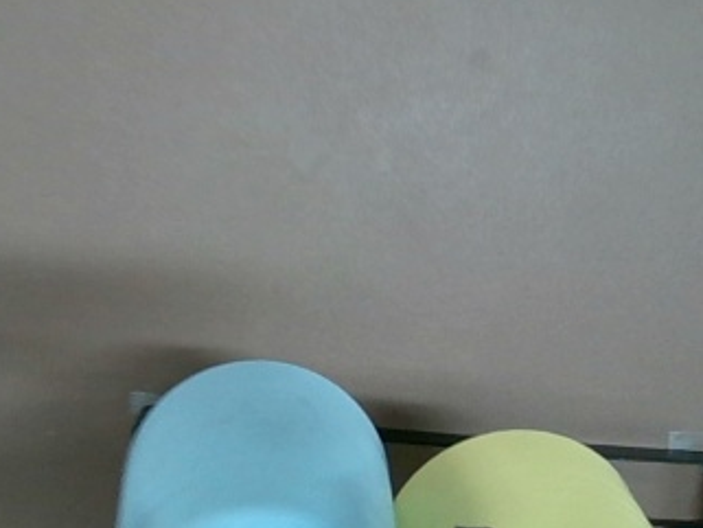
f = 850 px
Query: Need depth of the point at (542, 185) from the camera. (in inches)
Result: About 13 inches.
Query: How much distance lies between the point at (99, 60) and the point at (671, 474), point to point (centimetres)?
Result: About 27 centimetres.
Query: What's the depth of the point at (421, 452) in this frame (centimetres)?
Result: About 34 centimetres.
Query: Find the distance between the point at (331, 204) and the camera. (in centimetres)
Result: About 32 centimetres.
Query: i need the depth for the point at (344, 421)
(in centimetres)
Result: About 22 centimetres.
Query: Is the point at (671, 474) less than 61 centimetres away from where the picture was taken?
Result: Yes.
